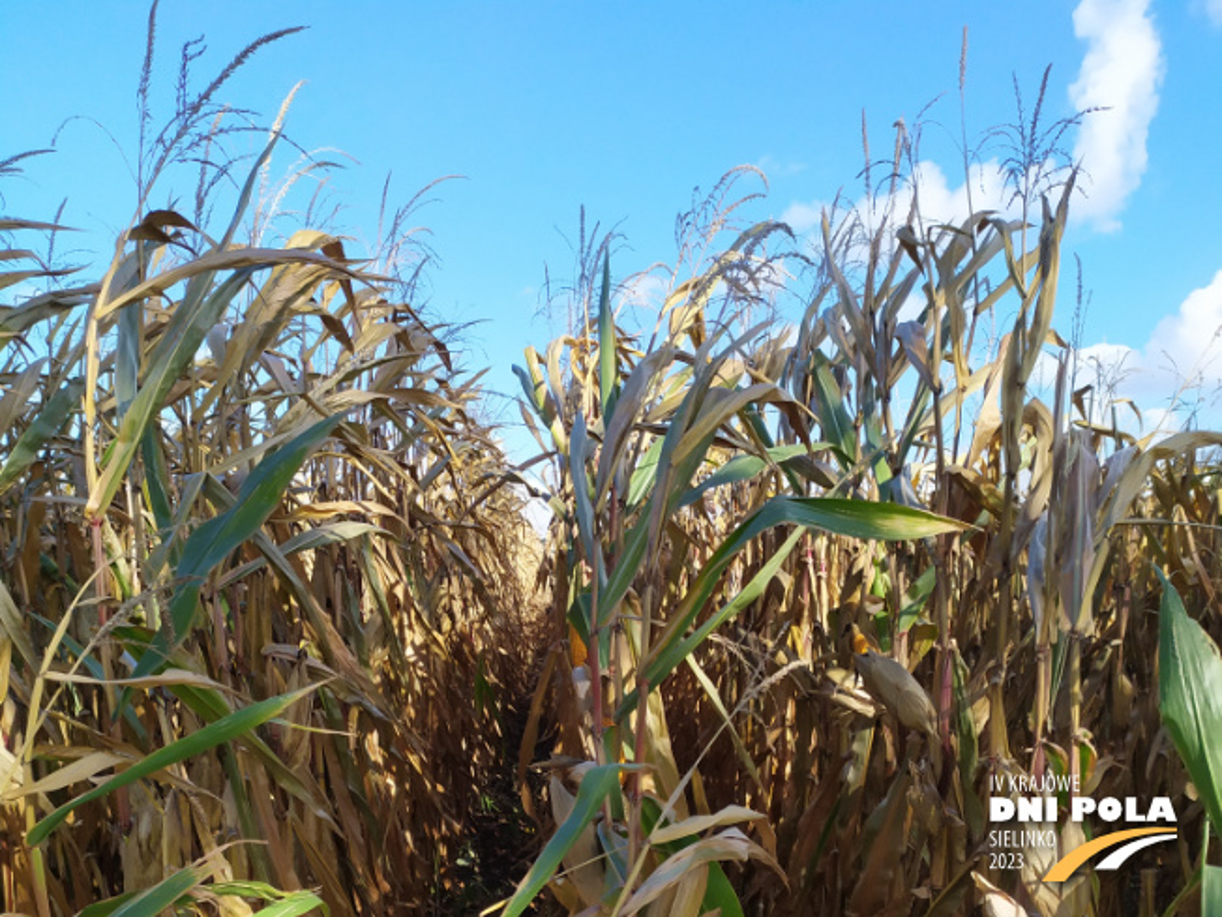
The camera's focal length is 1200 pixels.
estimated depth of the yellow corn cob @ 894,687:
6 feet
